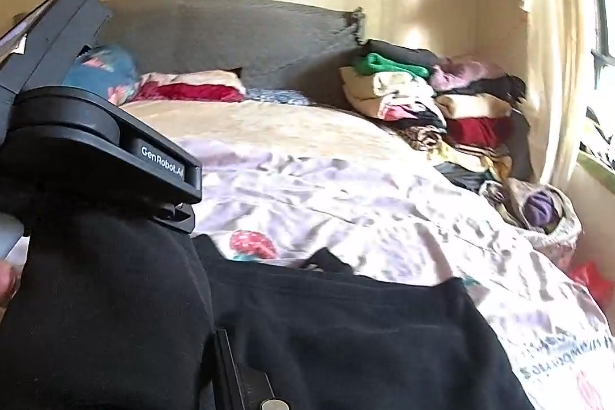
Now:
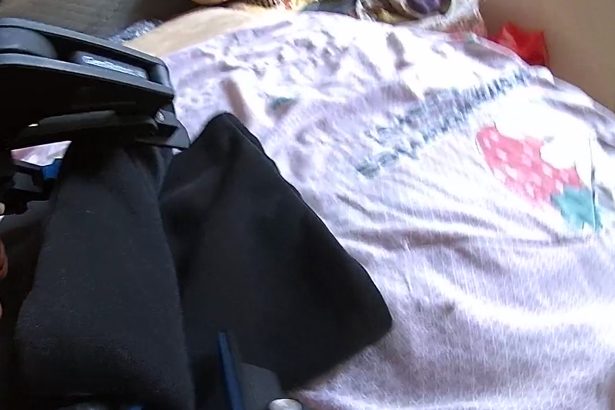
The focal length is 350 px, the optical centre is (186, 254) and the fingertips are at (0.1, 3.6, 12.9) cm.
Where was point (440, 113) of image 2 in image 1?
[563, 350]
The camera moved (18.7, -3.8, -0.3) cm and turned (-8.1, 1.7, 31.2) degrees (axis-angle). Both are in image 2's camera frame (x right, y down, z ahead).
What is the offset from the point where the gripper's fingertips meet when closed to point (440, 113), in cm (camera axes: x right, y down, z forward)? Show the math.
In image 1: (563, 350)
Lens distortion: too large to triangulate
Depth: about 20.4 cm
Right of the camera: about 19.9 cm
Down from the camera: about -11.0 cm
From the fingertips = (right, down, depth) - fingertips = (19.9, -11.0, 20.4) - (0.1, 3.6, 12.9) = (19.8, -14.6, 7.5) cm
Would closing now pinch that exact spot? no
